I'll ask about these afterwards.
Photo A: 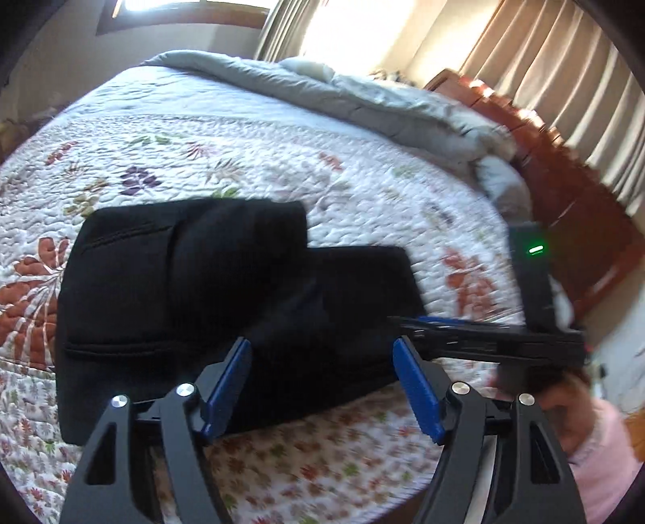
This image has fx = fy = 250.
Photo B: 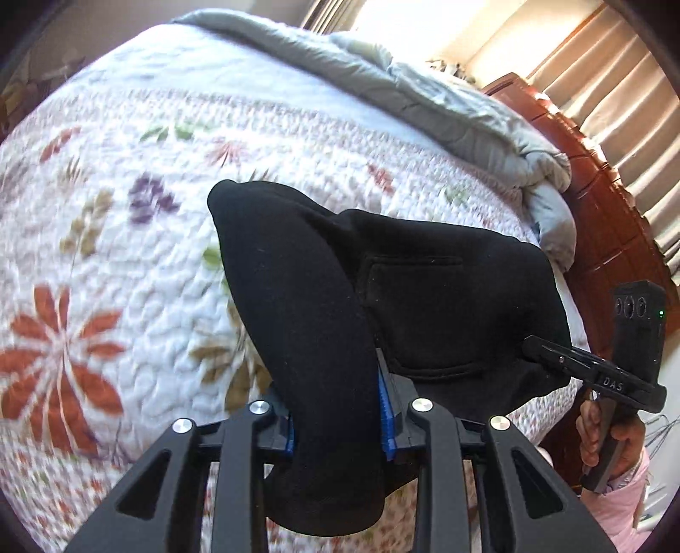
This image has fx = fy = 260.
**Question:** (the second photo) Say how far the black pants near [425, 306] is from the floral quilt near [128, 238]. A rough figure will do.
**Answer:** The vector from the black pants near [425, 306] to the floral quilt near [128, 238] has a length of 29 cm.

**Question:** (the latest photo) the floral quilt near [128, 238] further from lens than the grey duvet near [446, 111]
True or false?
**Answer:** False

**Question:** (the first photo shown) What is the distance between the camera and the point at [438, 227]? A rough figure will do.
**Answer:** The point at [438, 227] sits 47 cm from the camera.

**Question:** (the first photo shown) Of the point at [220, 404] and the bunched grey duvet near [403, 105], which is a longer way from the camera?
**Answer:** Given the point at [220, 404] and the bunched grey duvet near [403, 105], the farther one from the lens is the bunched grey duvet near [403, 105].

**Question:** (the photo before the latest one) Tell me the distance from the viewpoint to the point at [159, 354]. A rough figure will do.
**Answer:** The z-distance from the camera to the point at [159, 354] is 13 cm.

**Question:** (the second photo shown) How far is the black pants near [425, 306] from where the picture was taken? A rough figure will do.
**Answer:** Along the camera's viewing axis, the black pants near [425, 306] is 18 cm out.

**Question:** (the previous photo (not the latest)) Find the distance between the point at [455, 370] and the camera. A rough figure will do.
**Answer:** From the lens, the point at [455, 370] is about 26 cm away.

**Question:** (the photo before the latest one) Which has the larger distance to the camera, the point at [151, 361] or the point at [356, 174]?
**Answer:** For the point at [151, 361] versus the point at [356, 174], the deeper object is the point at [356, 174].

